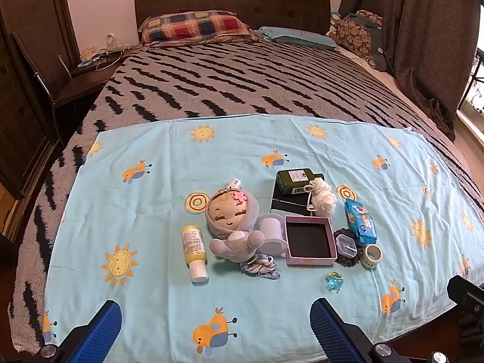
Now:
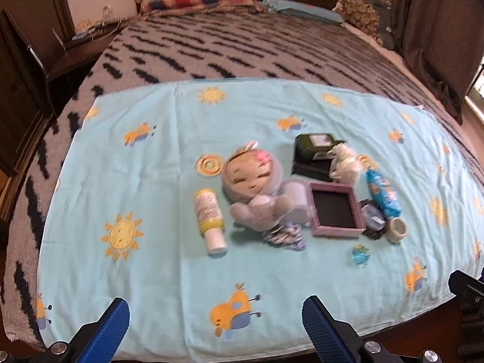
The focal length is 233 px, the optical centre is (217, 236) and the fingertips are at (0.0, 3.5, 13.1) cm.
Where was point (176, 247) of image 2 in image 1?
[165, 275]
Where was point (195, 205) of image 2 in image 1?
[182, 239]
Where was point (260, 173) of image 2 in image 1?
[237, 212]
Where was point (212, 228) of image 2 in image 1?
[195, 260]
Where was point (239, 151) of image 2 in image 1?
[221, 191]
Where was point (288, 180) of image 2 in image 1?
[265, 216]
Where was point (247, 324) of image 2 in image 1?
[225, 343]
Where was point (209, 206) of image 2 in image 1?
[193, 240]
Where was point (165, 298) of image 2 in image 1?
[155, 319]
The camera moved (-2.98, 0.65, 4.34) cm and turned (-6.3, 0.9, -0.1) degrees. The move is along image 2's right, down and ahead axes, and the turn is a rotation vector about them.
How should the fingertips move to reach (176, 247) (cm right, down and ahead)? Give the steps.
Same point in image 1: (165, 275)
Lens distortion: too large to triangulate
Estimated depth ~ 29.5 cm
Right of the camera = (x - centre x) * depth / focal length = (176 - 217) * 29.5 / 233 = -5.2 cm
Down from the camera = (y - centre y) * depth / focal length = (247 - 236) * 29.5 / 233 = 1.4 cm
From the fingertips = (right, down, depth) - fingertips = (-5.2, 1.4, 29.5) - (0.0, 3.5, 13.1) = (-5.2, -2.1, 16.4) cm
Between the fingers? no
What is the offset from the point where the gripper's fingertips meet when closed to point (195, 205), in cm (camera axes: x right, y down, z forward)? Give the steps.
Same point in image 1: (182, 239)
Lens distortion: small
With the camera's turn undone = (182, 239) rotated by (6.3, -0.9, 0.1) degrees = (178, 213)
Shift in x = 178 - 195 = -17 px
Pixels from centre = 178 - 217 = -39 px
Depth = (focal length * move right - pixels from centre * move ahead) / shift = (233 * (-2.98) - (-39) * 4.34) / (-17) = (-694.34 - (-169.26)) / (-17) = -525.08 / (-17) = 30.9 cm
Right of the camera = (x - centre x) * depth / focal length = (195 - 217) * 30.9 / 233 = -2.9 cm
Down from the camera = (y - centre y) * depth / focal length = (205 - 236) * 30.9 / 233 = -4.1 cm
From the fingertips = (right, down, depth) - fingertips = (-2.9, -4.1, 30.9) - (0.0, 3.5, 13.1) = (-2.9, -7.6, 17.8) cm
Between the fingers? no
